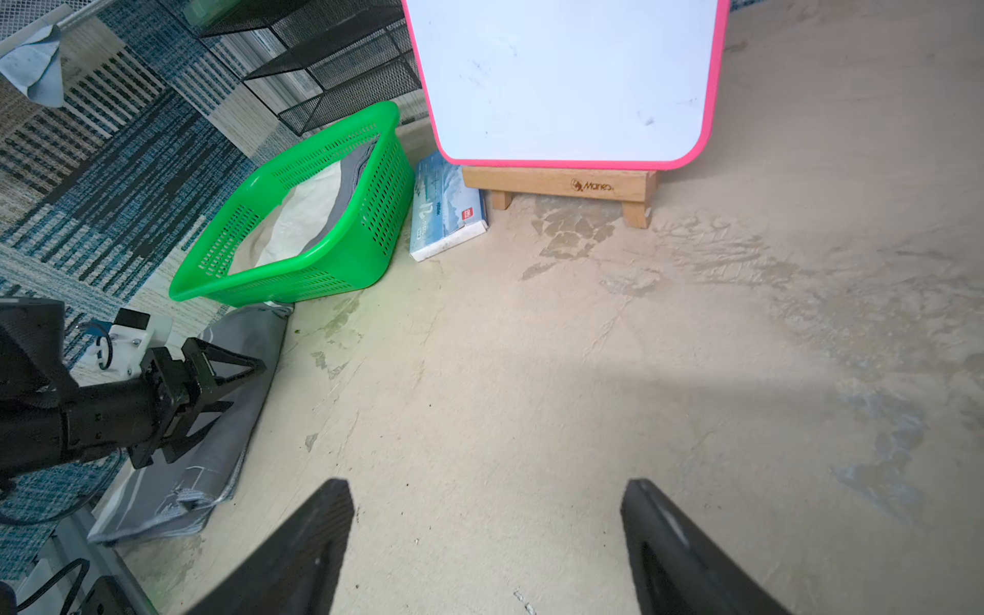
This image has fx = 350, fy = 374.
- Tell the distance of the fingers tips to the green basket at x=319, y=280. Use a full sentence.
- From the fingertips, the distance to the green basket at x=319, y=280 comes to 38.3 cm.
- How far ahead, along the approach direction, is the grey folded pillowcase at x=213, y=469 from the gripper fingers? Use a full sentence.
- Along the gripper's pointing direction, the grey folded pillowcase at x=213, y=469 lies ahead of the fingertips by 19.5 cm.
- hmm, the grey folded pillowcase at x=213, y=469... left of my hand or right? Use a full sentence.
- To center on the grey folded pillowcase at x=213, y=469, the arm must translate left.
